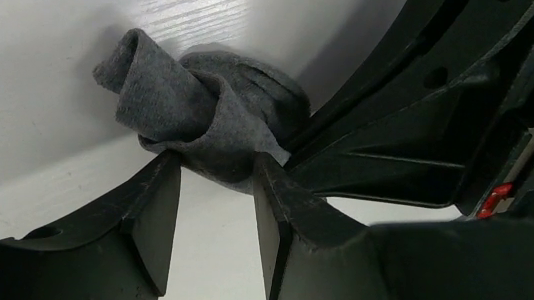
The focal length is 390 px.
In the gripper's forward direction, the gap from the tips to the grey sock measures 8mm.
